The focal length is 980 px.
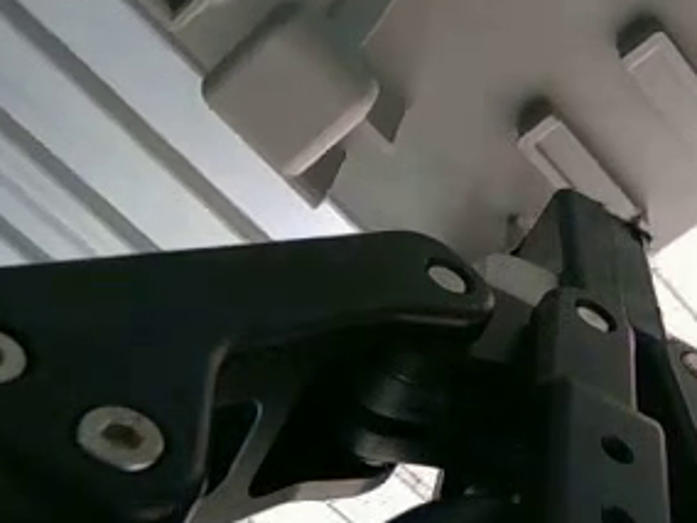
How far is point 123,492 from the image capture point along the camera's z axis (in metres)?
0.074

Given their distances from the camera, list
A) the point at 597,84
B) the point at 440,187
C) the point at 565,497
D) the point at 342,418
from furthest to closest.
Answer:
the point at 440,187, the point at 597,84, the point at 342,418, the point at 565,497

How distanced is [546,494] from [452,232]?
30.2 cm

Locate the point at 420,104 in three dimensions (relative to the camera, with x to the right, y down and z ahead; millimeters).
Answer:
(27, -57, 359)

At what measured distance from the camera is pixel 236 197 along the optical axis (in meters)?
0.401

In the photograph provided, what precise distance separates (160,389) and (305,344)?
0.020 metres

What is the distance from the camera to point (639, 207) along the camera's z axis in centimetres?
35.9

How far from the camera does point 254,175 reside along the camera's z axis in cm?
39.4

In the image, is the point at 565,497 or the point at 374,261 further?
the point at 374,261

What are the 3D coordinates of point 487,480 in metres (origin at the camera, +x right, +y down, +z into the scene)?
(0.016, 0.025, 0.109)

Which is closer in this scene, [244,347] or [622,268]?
[244,347]

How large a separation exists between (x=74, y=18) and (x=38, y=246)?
10.3cm

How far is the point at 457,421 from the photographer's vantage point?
0.373 ft

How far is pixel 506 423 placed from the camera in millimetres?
111

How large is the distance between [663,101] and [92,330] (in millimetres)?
283

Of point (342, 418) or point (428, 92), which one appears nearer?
point (342, 418)

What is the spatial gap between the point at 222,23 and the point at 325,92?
0.156 meters

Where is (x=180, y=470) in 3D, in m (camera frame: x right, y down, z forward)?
(-0.013, 0.016, 0.077)

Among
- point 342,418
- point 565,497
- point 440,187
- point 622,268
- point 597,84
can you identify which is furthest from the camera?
point 440,187

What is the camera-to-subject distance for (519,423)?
107mm

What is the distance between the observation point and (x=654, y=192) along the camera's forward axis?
35.6cm

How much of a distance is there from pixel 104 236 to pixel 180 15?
0.131 m

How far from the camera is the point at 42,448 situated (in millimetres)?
75
